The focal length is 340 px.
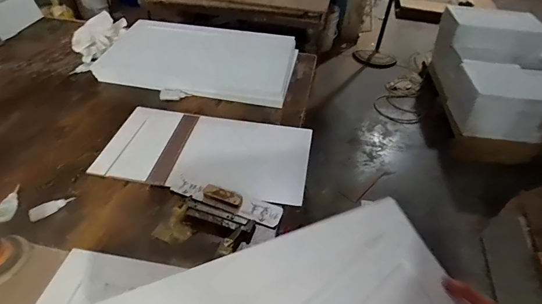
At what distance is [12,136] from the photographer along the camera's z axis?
1226 millimetres

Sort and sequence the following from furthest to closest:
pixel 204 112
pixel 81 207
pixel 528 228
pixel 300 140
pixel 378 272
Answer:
pixel 528 228 > pixel 204 112 > pixel 300 140 > pixel 81 207 > pixel 378 272

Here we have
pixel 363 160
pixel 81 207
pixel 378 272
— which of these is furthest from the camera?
pixel 363 160

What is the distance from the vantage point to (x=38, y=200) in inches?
32.91

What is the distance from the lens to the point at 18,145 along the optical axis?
1241mm

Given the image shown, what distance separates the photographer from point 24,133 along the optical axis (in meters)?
1.242

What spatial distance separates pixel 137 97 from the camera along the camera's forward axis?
1.385m

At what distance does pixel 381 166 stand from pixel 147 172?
2.027m

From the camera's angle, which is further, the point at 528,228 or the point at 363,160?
the point at 363,160

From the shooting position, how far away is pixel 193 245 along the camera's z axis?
733 millimetres

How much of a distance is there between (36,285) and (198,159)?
557 mm

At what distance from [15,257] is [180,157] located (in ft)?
1.726

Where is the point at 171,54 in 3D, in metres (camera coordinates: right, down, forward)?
(-0.406, -0.399, 1.408)

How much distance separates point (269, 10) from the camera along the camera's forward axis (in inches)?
108.87

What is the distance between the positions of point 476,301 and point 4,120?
57.26 inches

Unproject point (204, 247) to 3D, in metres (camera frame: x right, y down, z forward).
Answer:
(-0.141, 0.205, 0.734)

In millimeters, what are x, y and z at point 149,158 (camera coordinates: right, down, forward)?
(-388, 19, 1094)

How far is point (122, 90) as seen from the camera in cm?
136.3

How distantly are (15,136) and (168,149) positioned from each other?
0.592m

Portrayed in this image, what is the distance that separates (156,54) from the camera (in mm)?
1426

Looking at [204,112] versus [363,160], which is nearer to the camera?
[204,112]

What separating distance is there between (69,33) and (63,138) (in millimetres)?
512

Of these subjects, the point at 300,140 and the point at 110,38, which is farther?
the point at 110,38
